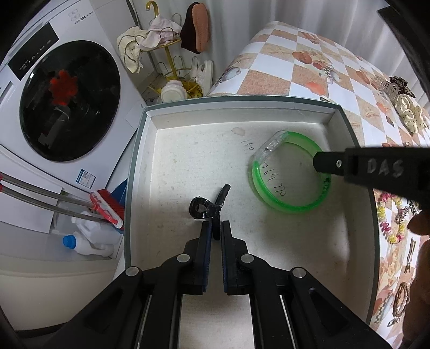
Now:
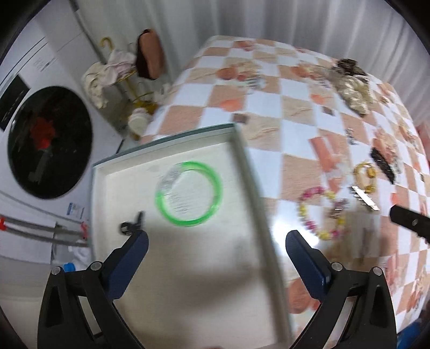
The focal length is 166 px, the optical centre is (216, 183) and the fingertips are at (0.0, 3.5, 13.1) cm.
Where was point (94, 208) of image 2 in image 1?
[139, 170]
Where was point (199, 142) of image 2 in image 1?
[296, 114]
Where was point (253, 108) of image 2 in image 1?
[335, 98]
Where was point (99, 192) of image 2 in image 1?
[149, 149]
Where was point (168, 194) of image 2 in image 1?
[263, 168]
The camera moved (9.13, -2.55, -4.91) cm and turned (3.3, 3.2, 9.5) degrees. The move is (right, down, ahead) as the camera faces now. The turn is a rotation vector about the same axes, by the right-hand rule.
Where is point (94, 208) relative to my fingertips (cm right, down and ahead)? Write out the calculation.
Match in image 1: (139, 170)
Lens distortion: too large to triangulate
Depth ≈ 18.0 cm
Right of the camera ≈ -16.8 cm
Down from the camera ≈ 3.5 cm
Offset = (right, down, depth) − fingertips = (-16.8, 3.5, 18.0) − (0.0, 3.5, 13.1) = (-16.8, 0.0, 4.9) cm
Between the fingers? no
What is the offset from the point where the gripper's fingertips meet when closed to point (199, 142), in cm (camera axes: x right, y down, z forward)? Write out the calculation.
Match in image 1: (296, 114)
Lens distortion: too large to triangulate
Depth ≈ 21.3 cm
Right of the camera ≈ -2.3 cm
Down from the camera ≈ -5.4 cm
Offset = (right, down, depth) − fingertips = (-2.3, -5.4, 21.3) − (0.0, 3.5, 13.1) = (-2.3, -8.9, 8.2) cm
Between the fingers? no
